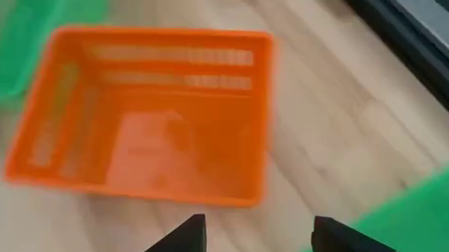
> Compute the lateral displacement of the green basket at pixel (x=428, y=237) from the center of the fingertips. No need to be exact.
12 cm to the right.
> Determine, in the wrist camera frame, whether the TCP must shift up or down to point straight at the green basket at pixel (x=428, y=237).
Down.
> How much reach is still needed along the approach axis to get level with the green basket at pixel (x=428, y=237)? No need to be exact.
About 8 cm.
